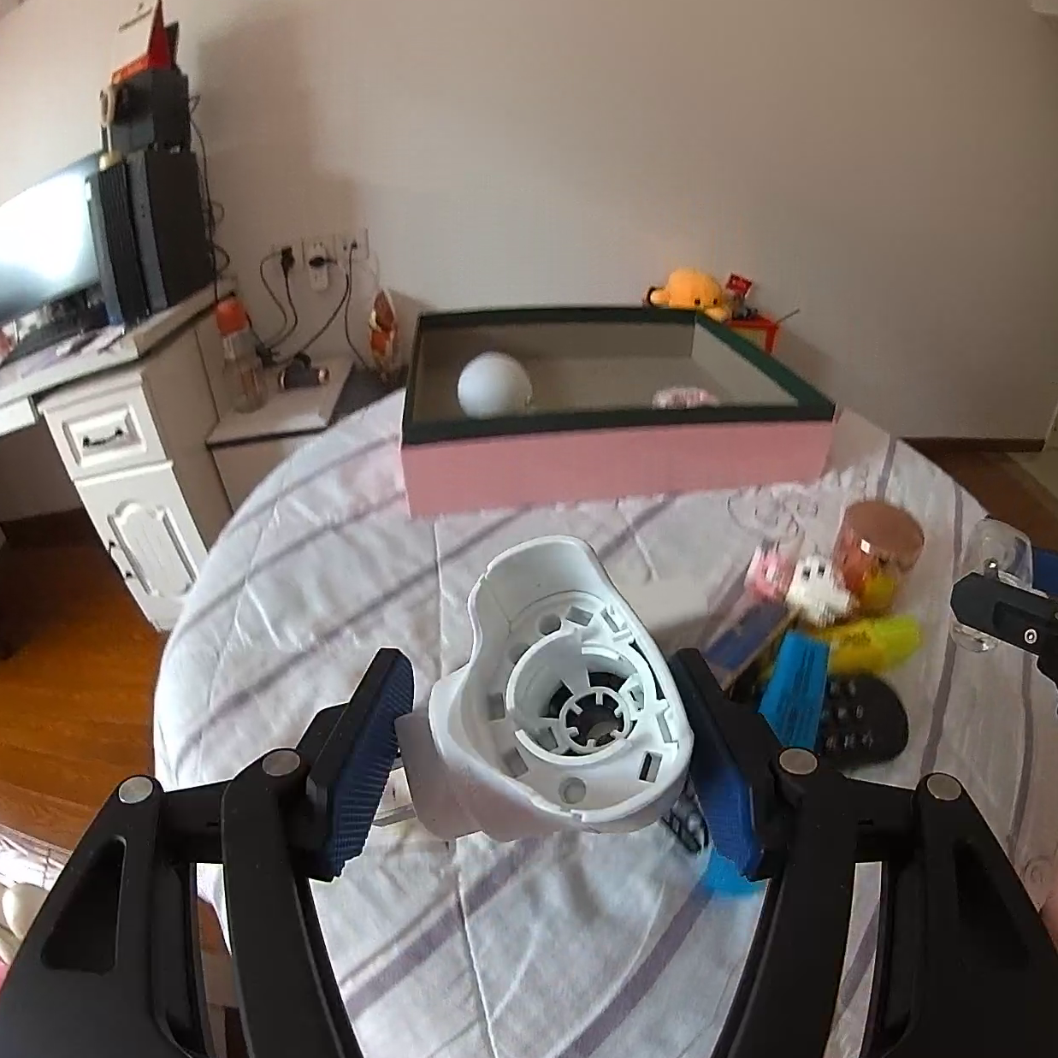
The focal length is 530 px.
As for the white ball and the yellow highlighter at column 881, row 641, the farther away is the white ball.
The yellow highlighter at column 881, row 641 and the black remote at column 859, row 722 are five centimetres apart.
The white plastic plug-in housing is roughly five centimetres across.
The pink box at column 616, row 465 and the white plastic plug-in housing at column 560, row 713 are twenty-two centimetres apart.
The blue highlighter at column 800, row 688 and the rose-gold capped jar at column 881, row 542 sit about nine centimetres from each other.
